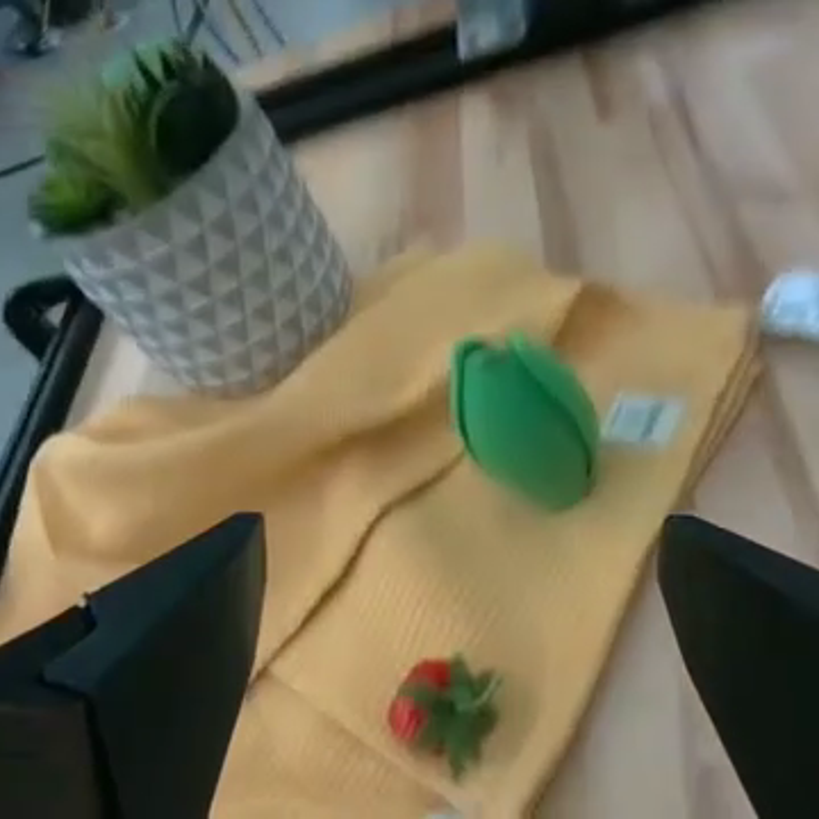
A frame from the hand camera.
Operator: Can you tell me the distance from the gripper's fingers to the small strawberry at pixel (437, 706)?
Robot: 6.5 in.
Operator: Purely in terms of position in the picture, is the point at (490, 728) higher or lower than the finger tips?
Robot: Lower.
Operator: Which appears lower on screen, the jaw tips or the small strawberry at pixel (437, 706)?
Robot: The small strawberry at pixel (437, 706).
